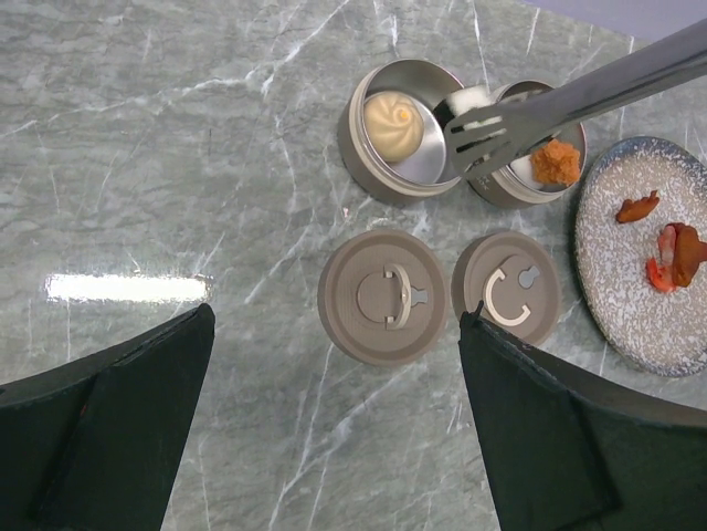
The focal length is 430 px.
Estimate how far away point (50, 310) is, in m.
0.29
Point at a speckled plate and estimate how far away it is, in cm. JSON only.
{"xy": [656, 329], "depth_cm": 48.0}
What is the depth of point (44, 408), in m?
0.07
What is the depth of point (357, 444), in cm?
35.8
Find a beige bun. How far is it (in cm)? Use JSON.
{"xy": [393, 122], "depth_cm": 35.5}
